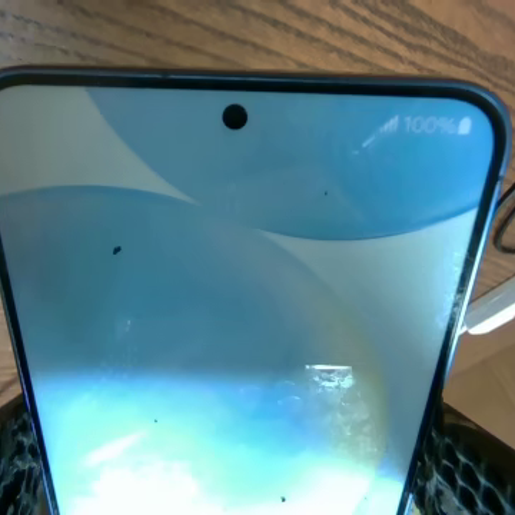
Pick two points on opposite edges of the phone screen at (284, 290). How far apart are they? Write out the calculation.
True size ≈ 7.5 cm
Edges: (2, 290), (471, 290)
Apparent size = 471 - 2 = 469 px
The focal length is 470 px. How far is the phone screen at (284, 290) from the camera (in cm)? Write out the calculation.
Depth = focal length * true size / apparent size = 470 * 7.5 / 469 = 7.5 cm
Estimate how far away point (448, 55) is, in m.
0.18
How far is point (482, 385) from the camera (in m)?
0.86
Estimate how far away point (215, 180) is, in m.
0.07
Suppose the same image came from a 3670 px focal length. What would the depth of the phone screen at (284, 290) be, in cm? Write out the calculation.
Depth = focal length * true size / apparent size = 3670 * 7.5 / 469 = 58.7 cm
